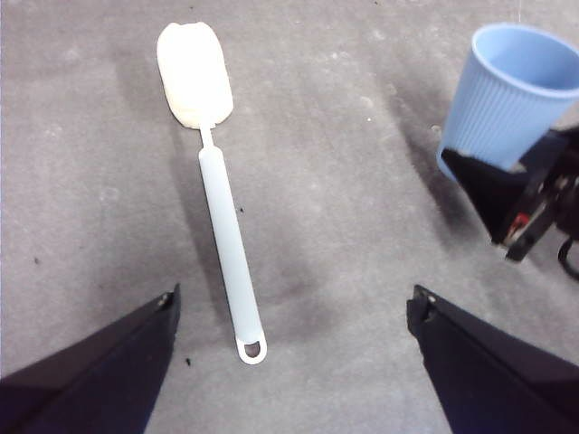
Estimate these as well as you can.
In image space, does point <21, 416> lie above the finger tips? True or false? false
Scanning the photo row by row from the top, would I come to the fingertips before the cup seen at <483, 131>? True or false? false
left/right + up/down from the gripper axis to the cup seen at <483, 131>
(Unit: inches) right: 5.3 inches, up: 1.0 inches
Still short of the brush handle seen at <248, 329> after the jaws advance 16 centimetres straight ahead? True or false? false
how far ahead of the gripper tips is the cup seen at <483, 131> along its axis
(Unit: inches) about 7.3 inches
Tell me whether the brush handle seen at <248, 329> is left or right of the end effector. left
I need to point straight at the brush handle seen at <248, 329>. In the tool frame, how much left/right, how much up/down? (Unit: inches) left: 1.3 inches, down: 3.9 inches
